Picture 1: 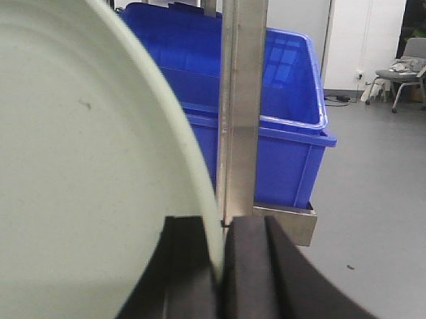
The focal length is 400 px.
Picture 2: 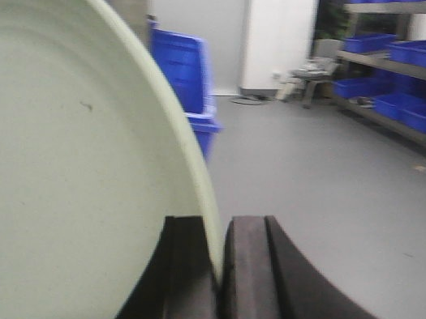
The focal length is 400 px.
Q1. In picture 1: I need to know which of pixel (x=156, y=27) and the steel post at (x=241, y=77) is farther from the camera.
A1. Pixel (x=156, y=27)

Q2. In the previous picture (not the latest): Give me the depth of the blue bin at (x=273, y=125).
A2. 27.5 in

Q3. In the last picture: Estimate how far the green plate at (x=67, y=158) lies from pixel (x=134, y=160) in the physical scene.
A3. 1.0 in

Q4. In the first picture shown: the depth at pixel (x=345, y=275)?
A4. 67.4 in

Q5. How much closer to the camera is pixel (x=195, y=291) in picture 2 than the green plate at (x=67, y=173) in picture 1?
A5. 2.4 in

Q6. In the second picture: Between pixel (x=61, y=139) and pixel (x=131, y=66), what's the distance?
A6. 1.7 in

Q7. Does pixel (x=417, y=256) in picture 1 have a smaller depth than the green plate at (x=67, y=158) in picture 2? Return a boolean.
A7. False

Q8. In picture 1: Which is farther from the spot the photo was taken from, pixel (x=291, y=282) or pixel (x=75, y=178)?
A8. Pixel (x=75, y=178)

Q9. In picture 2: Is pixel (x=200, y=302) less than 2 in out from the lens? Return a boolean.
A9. False

